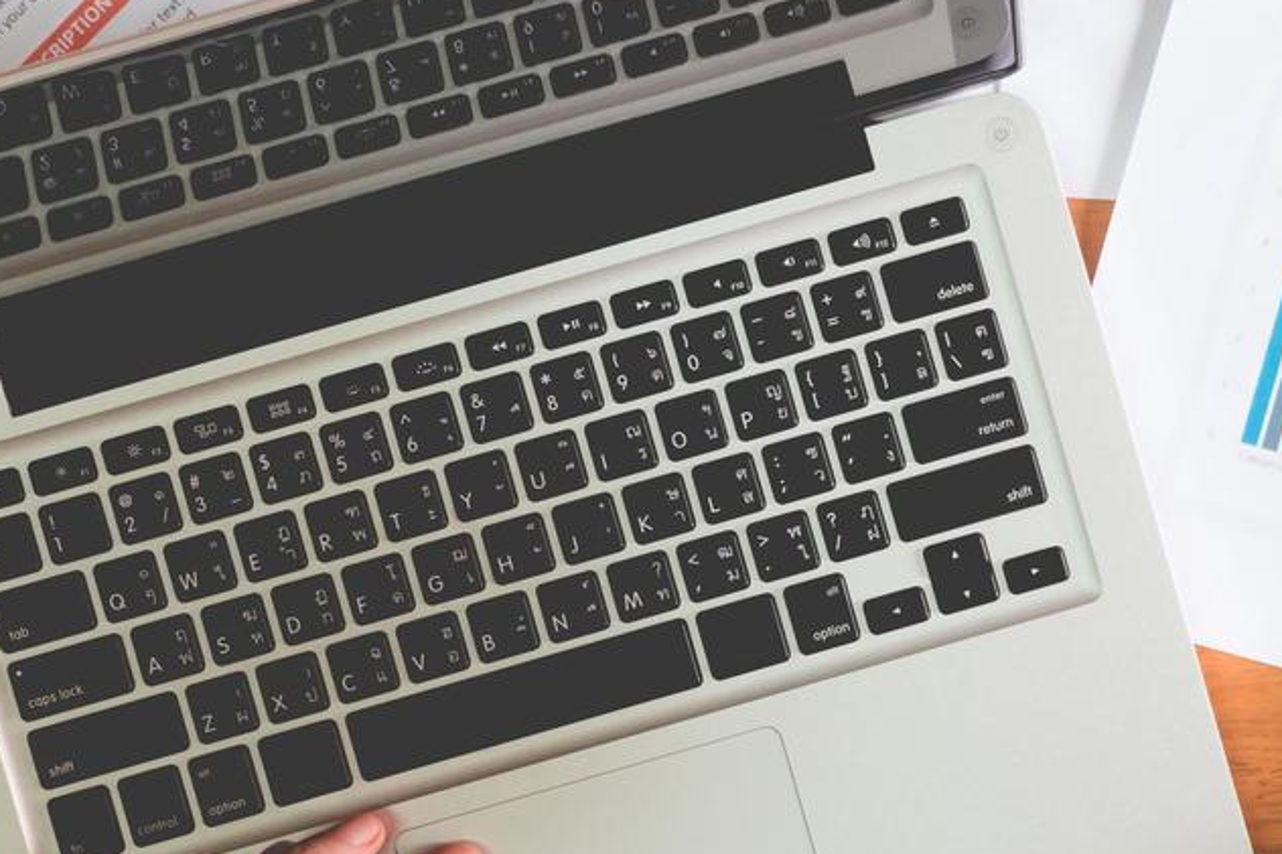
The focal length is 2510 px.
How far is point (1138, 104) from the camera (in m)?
0.693
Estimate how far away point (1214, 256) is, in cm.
69.0
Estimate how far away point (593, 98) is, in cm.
62.4
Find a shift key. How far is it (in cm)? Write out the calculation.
Pixel: (968, 493)
Opposite edges: (893, 516), (1037, 473)
Size in pixels = sqrt((1037 - 893)**2 + (516 - 473)**2) = 150 px
Actual size ~ 3.7 cm
Depth = focal length * actual size / size in pixels = 2510 * 3.7 / 150 = 61.9 cm
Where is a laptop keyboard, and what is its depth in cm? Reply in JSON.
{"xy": [510, 534], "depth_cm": 62.1}
